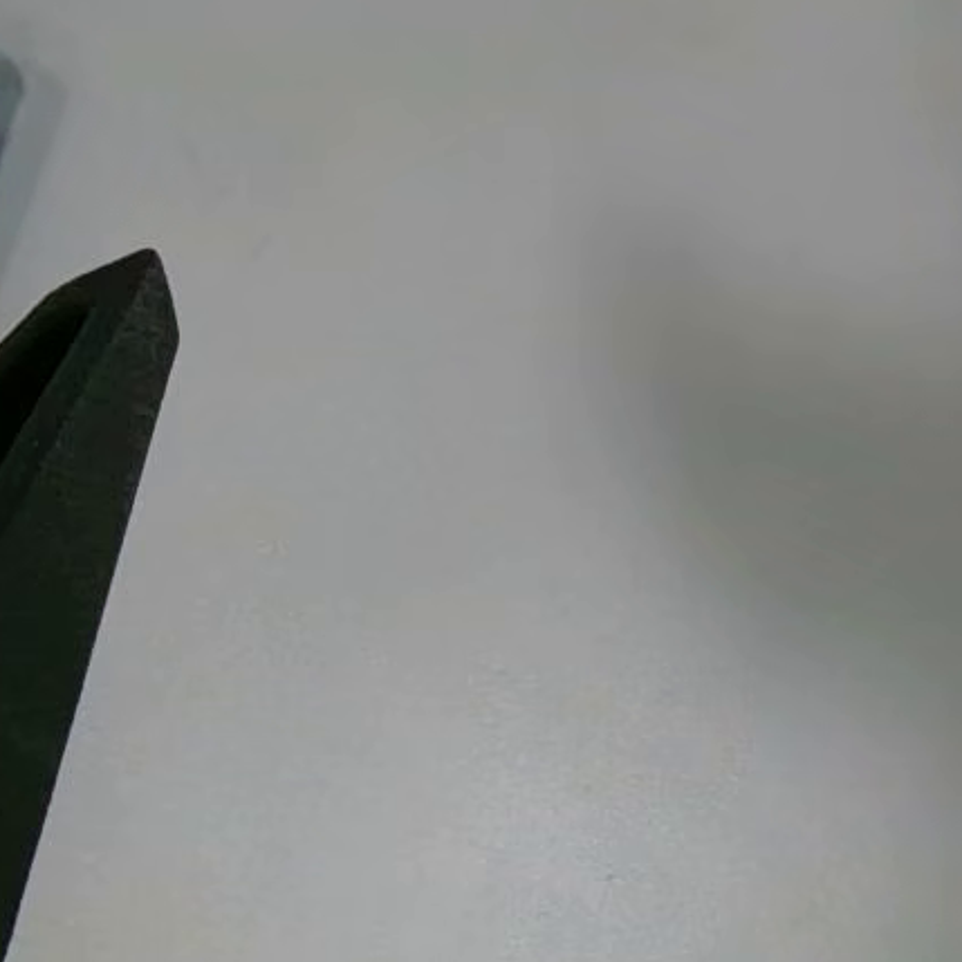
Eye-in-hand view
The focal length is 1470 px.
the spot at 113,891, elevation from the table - 0 centimeters
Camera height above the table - 24 centimeters
